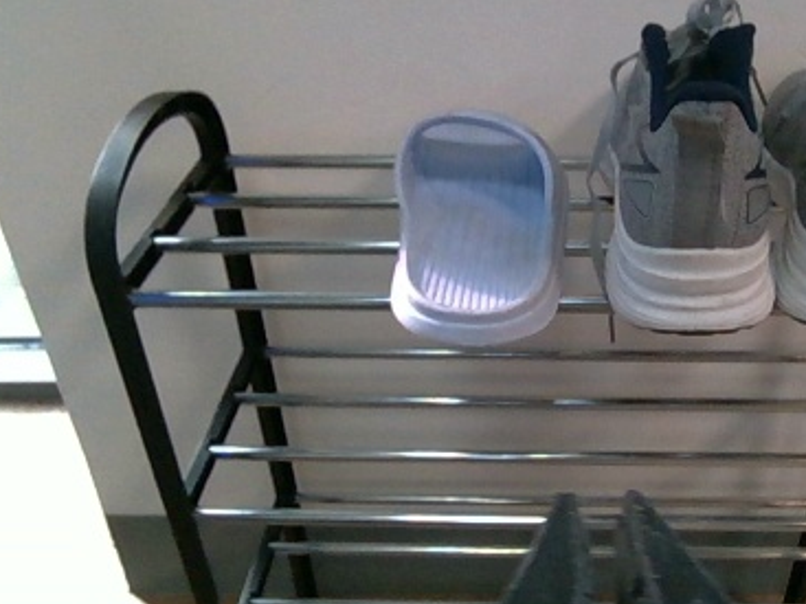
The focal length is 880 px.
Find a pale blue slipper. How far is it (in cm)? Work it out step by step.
Position in the image: (479, 225)
Endpoints: (400, 227), (565, 232)
Size in pixels = sqrt((565 - 400)^2 + (232 - 227)^2) = 165 px
True size: about 8.8 cm
Depth = focal length * true size / size in pixels = 880 * 8.8 / 165 = 46.9 cm
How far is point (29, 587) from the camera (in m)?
0.937
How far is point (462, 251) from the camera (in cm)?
45.3
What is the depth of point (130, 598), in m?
0.924
